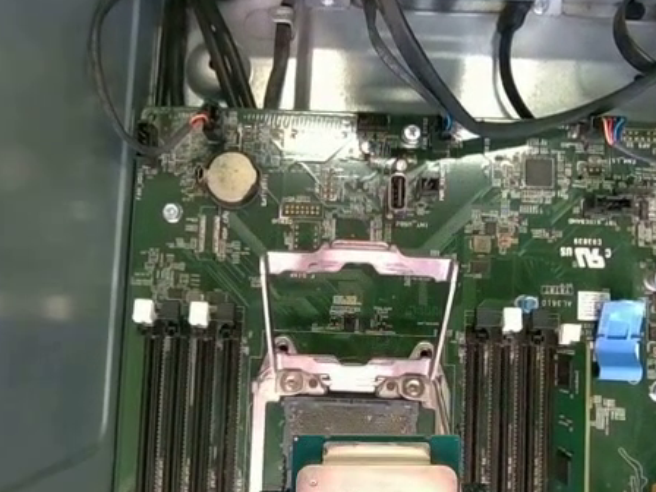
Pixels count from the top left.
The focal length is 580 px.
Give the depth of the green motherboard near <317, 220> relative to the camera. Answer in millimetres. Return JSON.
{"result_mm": 233}
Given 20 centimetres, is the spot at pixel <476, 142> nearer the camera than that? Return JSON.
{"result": false}
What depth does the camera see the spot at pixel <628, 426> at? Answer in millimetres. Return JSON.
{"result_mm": 218}
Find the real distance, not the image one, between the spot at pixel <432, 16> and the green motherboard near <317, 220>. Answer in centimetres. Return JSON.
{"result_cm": 10.7}
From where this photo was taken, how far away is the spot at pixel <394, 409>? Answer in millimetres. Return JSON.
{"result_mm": 218}
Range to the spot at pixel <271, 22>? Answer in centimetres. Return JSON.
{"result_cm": 26.3}
